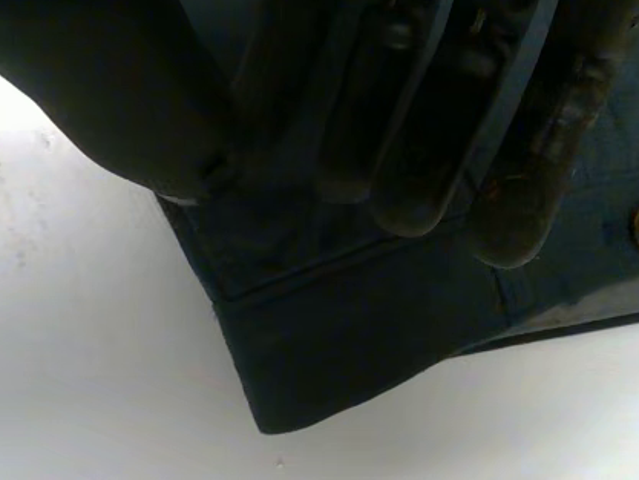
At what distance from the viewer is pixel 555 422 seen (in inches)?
8.94

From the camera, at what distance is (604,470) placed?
0.758 feet

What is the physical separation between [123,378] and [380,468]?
0.09 m

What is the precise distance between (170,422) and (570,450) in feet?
0.49

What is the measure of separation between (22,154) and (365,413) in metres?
0.14

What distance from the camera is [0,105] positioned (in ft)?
0.59

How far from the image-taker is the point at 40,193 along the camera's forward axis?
0.18m

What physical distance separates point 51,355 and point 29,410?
0.66 inches

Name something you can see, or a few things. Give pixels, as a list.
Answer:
- shorts (340, 330)

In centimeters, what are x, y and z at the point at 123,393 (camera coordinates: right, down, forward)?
(-5.9, 4.6, 18.1)

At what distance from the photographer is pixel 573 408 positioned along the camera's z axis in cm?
23.0

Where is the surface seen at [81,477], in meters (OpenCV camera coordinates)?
(-0.070, 0.070, 0.176)

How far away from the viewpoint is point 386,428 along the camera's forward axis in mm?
206

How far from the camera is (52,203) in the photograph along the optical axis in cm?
18.2

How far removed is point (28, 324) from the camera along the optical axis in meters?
0.18

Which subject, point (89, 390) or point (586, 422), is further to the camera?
point (586, 422)
